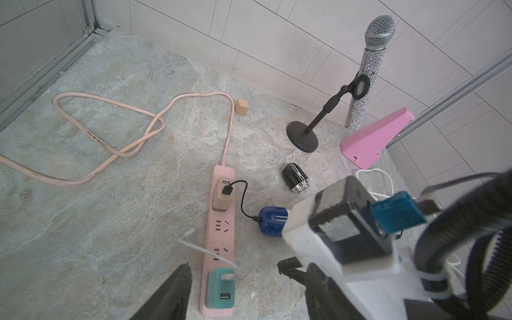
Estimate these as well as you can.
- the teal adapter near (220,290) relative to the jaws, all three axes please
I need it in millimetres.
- left: 35 millimetres, then down: 143 millimetres, then forward: 75 millimetres
